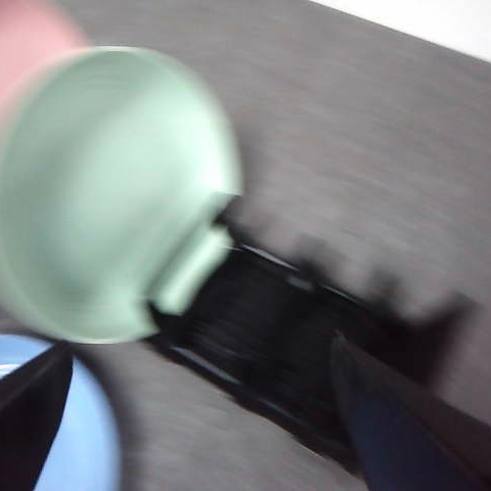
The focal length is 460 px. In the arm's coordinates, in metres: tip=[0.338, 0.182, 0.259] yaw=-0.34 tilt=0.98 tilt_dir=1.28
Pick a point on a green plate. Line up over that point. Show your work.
Green plate: pixel (117, 171)
Where the gripper would land: (224, 484)
Offset right in the picture ≈ -0.071 m
Offset up in the picture ≈ 0.190 m
Picture right, in the arm's axes = (cos(yaw), sin(yaw)) = (cos(-0.34), sin(-0.34)) = (0.943, -0.333)
Picture up, in the arm's axes = (-sin(yaw), cos(yaw)) = (0.333, 0.943)
Move = offset right × picture right + offset up × picture up = -0.071 × (0.943, -0.333) + 0.190 × (0.333, 0.943) = (-0.004, 0.203) m
New position = tip + move = (0.338, 0.182) + (-0.004, 0.203) = (0.334, 0.385) m
Length of the move = √((-0.004)² + 0.203²) = 0.203 m
Lined up to begin with (within 0.02 m)? 0.203 ≥ 0.02, so no
